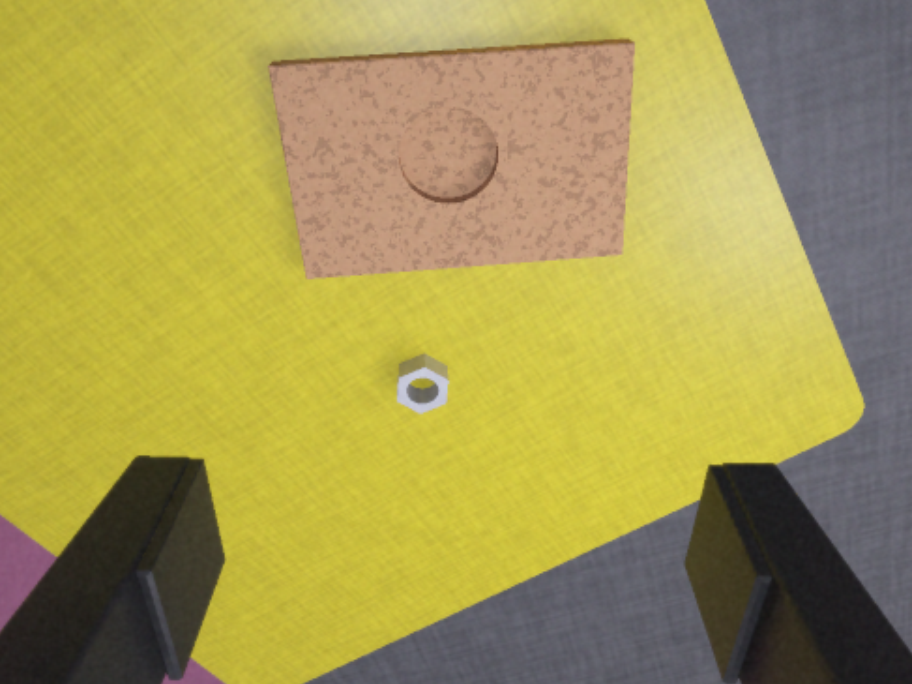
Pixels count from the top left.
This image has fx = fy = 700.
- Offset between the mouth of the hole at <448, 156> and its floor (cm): 0.6
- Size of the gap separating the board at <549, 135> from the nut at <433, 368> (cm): 4.0
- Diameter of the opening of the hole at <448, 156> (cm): 3.3
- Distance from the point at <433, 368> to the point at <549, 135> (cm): 10.0
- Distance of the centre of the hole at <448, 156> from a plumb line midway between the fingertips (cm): 0.8
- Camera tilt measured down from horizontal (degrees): 57
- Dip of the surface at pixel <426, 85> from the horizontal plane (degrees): 0
